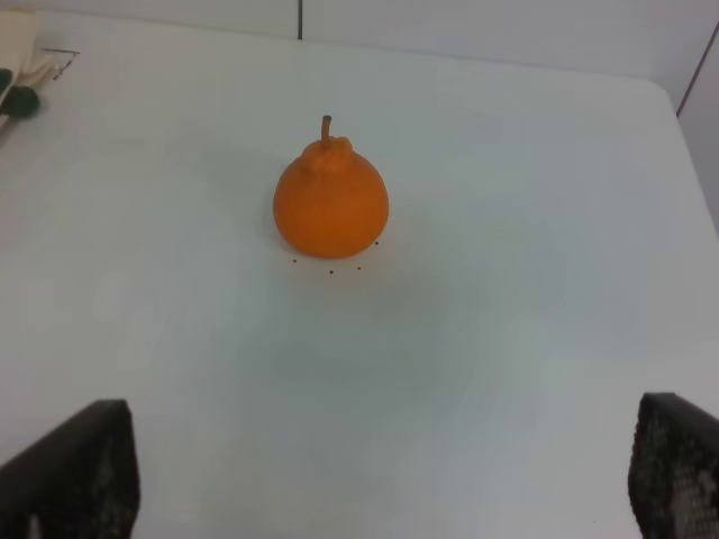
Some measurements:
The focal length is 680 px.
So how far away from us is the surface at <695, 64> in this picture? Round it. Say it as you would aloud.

Sixty-nine centimetres

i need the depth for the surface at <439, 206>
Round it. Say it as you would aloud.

Fifty-five centimetres

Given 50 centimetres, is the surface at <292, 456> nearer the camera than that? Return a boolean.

True

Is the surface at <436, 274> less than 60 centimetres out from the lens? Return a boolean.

True

